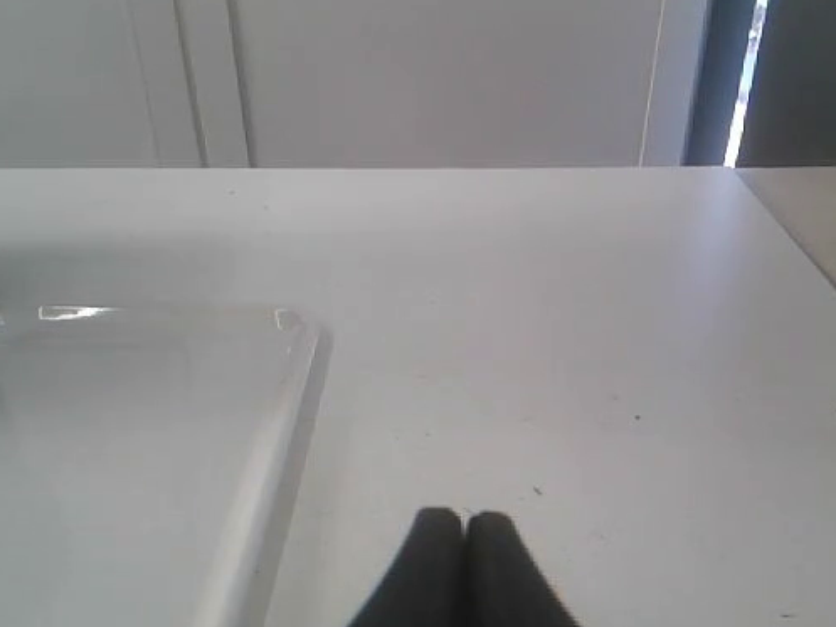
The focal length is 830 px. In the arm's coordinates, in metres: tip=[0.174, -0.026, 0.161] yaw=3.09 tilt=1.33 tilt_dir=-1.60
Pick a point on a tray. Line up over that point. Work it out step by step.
Tray: at (115, 490)
Where the gripper would land: below the picture
Offset right in the picture ~ -0.161 m
Offset up in the picture ~ 0.195 m
Picture right, in the arm's axes = (cos(yaw), sin(yaw)) = (cos(3.09), sin(3.09)) = (-0.999, 0.052)
Picture up, in the arm's axes = (-sin(yaw), cos(yaw)) = (-0.052, -0.999)
Move = offset right * picture right + offset up * picture up = -0.161 * (-0.999, 0.052) + 0.195 * (-0.052, -0.999) = (0.151, -0.203) m
Target = tip + move = (0.174, -0.026) + (0.151, -0.203) = (0.325, -0.229) m
Length of the move = sqrt(0.151**2 + (-0.203)**2) = 0.253 m
Lined up before moving (within 0.02 m)? 0.253 >= 0.02, so no
